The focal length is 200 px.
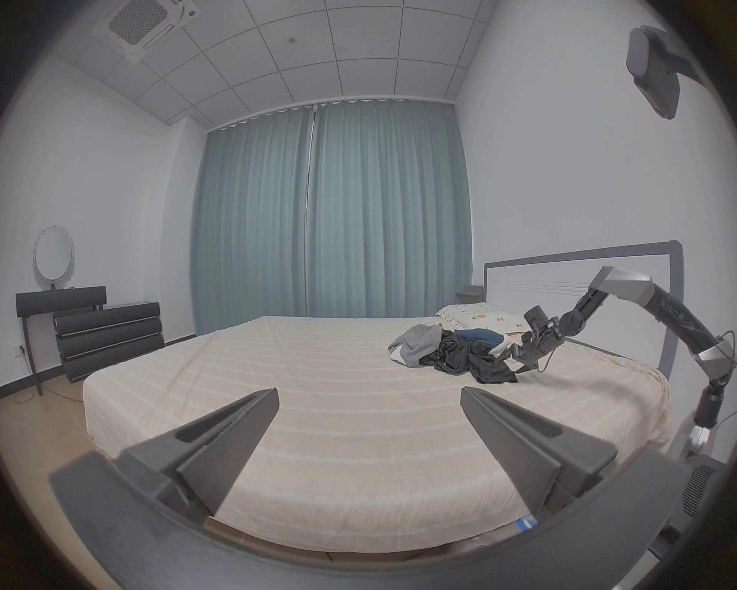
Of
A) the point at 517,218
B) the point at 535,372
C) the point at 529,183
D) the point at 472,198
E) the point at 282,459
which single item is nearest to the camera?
the point at 282,459

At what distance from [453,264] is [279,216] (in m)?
1.860

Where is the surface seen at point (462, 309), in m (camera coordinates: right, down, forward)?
(0.702, 0.111, 1.381)

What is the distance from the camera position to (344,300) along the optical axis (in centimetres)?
193.6

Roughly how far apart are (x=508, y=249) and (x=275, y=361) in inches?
63.74

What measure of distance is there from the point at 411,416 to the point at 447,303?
172.7cm

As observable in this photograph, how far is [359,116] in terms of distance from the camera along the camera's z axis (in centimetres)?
180.0

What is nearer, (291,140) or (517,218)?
(517,218)

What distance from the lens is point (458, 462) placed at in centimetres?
26.3

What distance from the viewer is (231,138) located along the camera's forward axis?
1.855 m

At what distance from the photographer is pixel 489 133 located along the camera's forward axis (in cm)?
124.1

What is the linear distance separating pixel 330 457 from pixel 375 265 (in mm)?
1714

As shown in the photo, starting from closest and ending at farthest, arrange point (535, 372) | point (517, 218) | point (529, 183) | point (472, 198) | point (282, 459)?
1. point (282, 459)
2. point (535, 372)
3. point (529, 183)
4. point (517, 218)
5. point (472, 198)

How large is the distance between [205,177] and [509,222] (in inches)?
133.14

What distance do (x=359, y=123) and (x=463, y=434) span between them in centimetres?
265.9

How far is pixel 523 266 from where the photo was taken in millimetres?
1083

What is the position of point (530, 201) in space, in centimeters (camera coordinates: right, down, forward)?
(103.1, -58.4, 96.5)

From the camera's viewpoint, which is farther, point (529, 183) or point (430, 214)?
point (430, 214)

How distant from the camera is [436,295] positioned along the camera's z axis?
6.347ft

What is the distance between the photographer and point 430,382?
1.853 ft

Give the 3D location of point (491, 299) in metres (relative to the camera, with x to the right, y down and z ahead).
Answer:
(1.019, 0.048, 1.474)

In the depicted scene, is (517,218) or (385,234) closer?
(517,218)

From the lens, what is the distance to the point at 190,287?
79.09 inches
